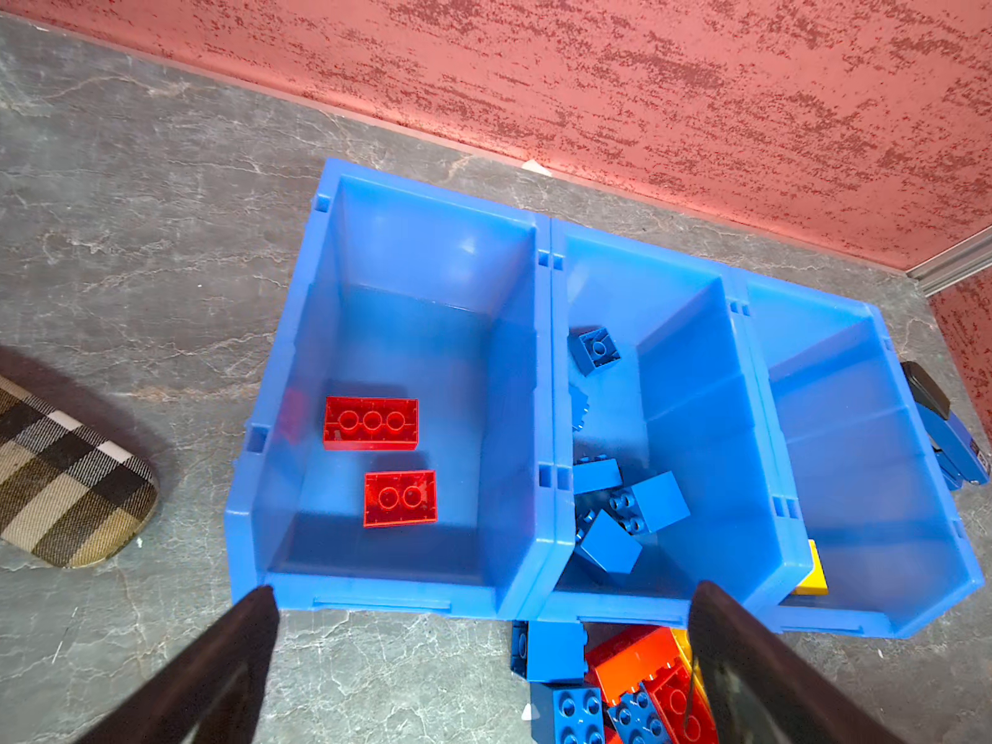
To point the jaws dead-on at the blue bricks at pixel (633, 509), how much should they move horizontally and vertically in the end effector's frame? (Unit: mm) right by 111 millimetres, then down by 139 millimetres
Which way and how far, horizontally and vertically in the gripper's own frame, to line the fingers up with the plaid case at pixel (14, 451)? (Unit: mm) left by 254 millimetres, then down by 52 millimetres
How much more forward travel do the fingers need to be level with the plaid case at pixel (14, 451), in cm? around 12.0 centimetres
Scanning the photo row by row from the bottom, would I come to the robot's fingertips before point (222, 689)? no
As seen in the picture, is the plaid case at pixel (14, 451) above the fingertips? yes
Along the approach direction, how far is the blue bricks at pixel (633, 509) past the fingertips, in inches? around 6.6 inches
